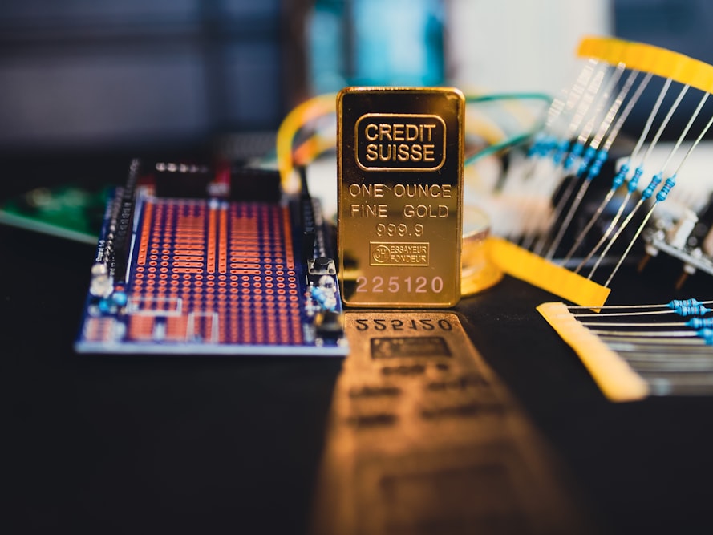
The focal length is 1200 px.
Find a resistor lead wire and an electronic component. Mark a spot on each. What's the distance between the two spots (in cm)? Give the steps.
Resistor lead wire: pixel (589, 155), depth ~ 26.0 cm
Electronic component: pixel (210, 271), depth ~ 24.3 cm
Difference in the image plane ~ 8.3 cm
Depth difference = 26.0 - 24.3 = 1.7 cm
Total distance = sqrt(difference in the image plane**2 + depth difference**2) = sqrt(8.3**2 + 1.7**2) = 8.5 cm
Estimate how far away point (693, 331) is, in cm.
23.7
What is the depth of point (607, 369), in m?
0.22
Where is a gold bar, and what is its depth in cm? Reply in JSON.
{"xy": [399, 195], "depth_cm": 24.1}
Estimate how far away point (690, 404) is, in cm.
21.3
